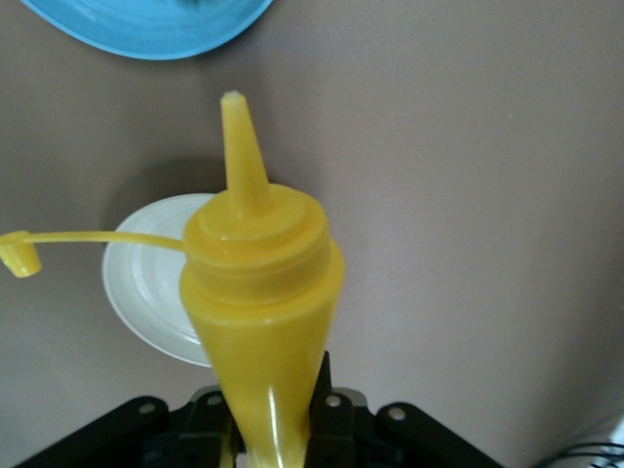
the depth at the cream-white plate @ <146, 292>, in inches? Roughly is fine. Number only.
Answer: 14
Please report the distance between the lens and the blue plate @ <146, 25>. Report lengths in inches. Roughly is fine. Number only.
Answer: 9
Nearer to camera: the yellow squeeze bottle @ <259, 283>, or the surface at <354, 101>?
Answer: yellow squeeze bottle @ <259, 283>
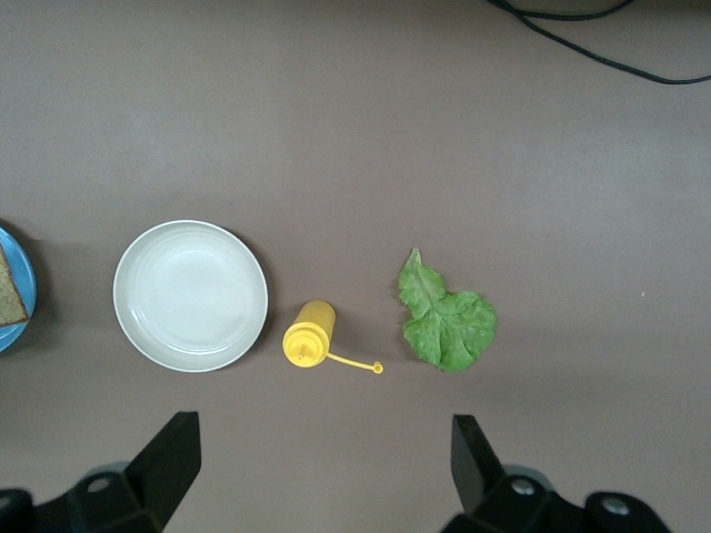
the depth at the green lettuce leaf @ <447, 322>, in inches? Roughly is fine. Number only.
Answer: 22
Please report the distance between the lens and the surface at <270, 503>. Report lengths in inches. Roughly is fine. Number only.
Answer: 24
Nearer to camera: the yellow squeeze bottle @ <311, 333>, or the cream-white plate @ <189, 294>?
Answer: yellow squeeze bottle
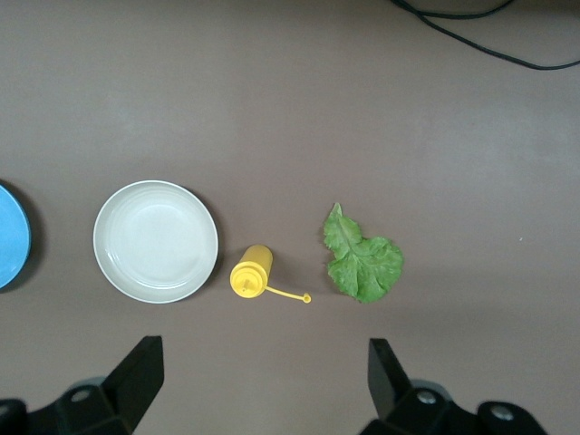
the depth at the leaf @ <364, 258>, in inches? Roughly is fine. Number only.
Answer: 22
Please report the distance between the lens and the surface at <292, 246>. Report lengths in inches. Roughly is fine. Number only.
Answer: 23
Nearer to camera: the surface at <120, 415>, or the surface at <130, 81>?
Answer: surface at <120, 415>
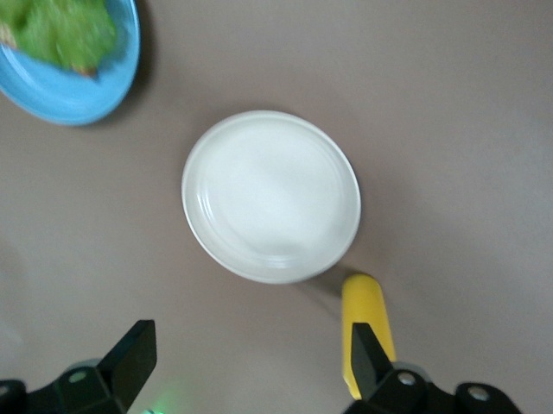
the depth at the yellow squeeze bottle @ <363, 298>, in inches? Roughly is fine. Number only.
Answer: 15
Please report the distance between the lens and the surface at <185, 372>. Report lengths in inches. Roughly is fine. Number only.
Answer: 21
Nearer to camera: the surface at <115, 384>, or the surface at <305, 330>?
Answer: surface at <115, 384>
